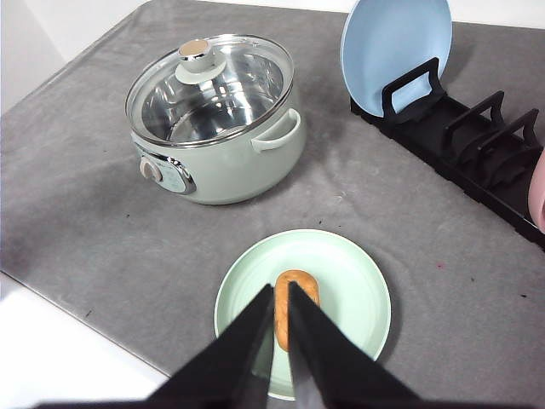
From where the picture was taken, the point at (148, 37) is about 95.9cm away.
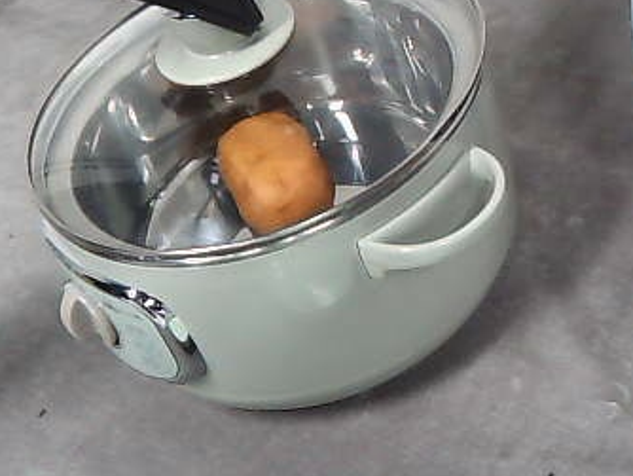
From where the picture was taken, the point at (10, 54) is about 85.1cm away.
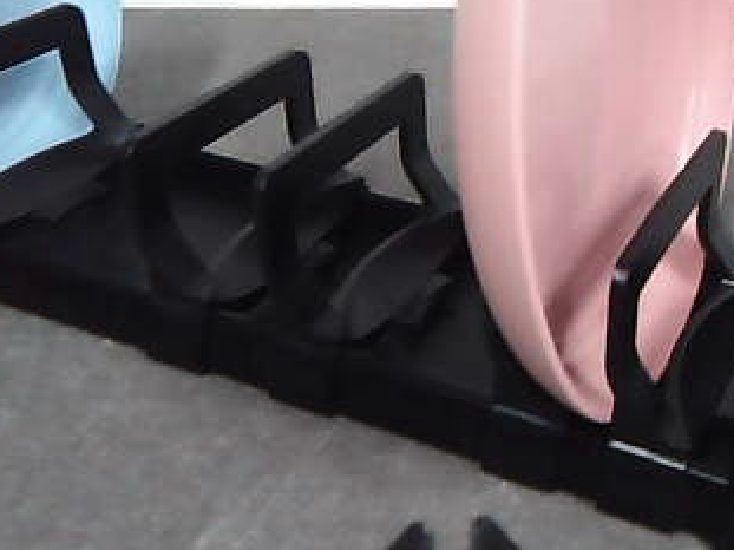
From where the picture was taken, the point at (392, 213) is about 43.3cm away.
